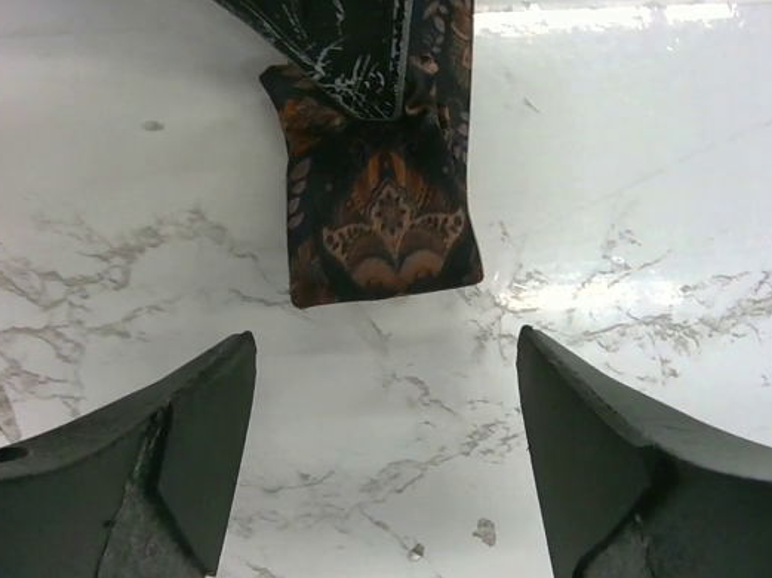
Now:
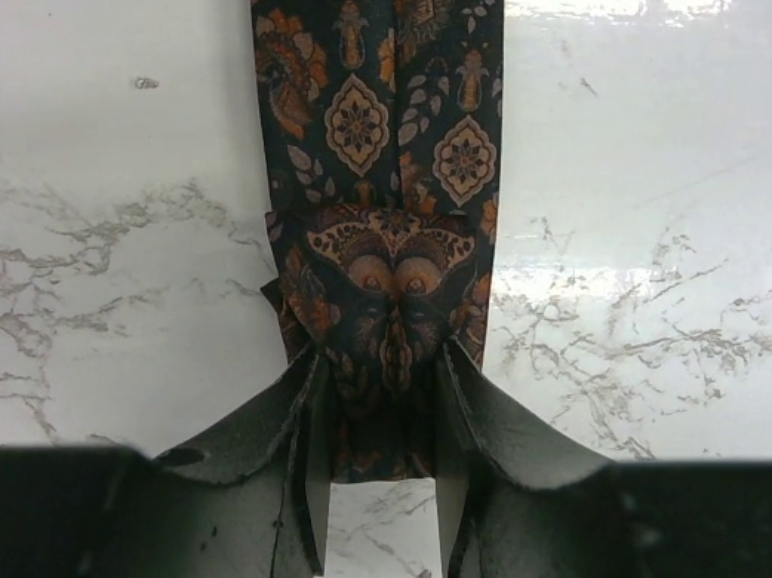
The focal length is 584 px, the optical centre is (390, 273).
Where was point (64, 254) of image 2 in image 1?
[92, 273]
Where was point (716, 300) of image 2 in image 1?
[664, 287]
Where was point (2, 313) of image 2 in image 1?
[42, 325]
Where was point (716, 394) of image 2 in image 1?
[673, 374]
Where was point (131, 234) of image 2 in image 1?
[146, 253]
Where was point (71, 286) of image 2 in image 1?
[99, 300]
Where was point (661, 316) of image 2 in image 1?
[615, 304]
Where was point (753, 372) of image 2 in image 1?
[705, 352]
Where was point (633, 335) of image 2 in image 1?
[591, 322]
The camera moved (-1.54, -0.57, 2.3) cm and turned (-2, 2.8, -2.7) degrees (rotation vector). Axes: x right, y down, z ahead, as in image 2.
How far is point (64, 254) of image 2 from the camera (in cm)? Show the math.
Match in image 1: (92, 273)
Lens distortion: small
With the camera's turn undone = (92, 273) rotated by (2, -2.8, 2.7) degrees = (56, 237)
Disparity in y = 237 - 254 = -17 px
Pixels from centre = 237 - 273 = -36 px
Depth = (focal length × move down - pixels from centre × move ahead) / disparity = (584 × (-0.57) - (-36) × 2.3) / (-17) = (-332.88 - (-82.8)) / (-17) = -250.08 / (-17) = 14.7 cm
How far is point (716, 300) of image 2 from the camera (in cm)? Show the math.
Match in image 1: (664, 287)
Lens distortion: small
With the camera's turn undone = (664, 287) rotated by (2, -2.8, 2.7) degrees = (629, 278)
Disparity in x = 629 - 716 = -87 px
Pixels from centre = 629 - 390 = 239 px
Depth = (focal length × move right - pixels from centre × move ahead) / disparity = (584 × (-1.54) - 239 × 2.3) / (-87) = (-899.36 - 549.7) / (-87) = -1449.06 / (-87) = 16.7 cm
